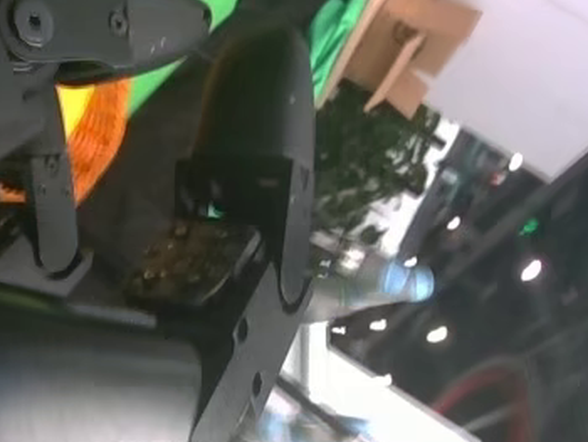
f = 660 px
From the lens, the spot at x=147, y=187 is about 1.03 m away.
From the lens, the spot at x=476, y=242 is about 5.55 m away.
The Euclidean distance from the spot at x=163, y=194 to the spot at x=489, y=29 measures 1.86 m.
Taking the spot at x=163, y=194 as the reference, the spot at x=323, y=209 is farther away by 3.37 m.
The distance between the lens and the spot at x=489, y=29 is 2.49 m.
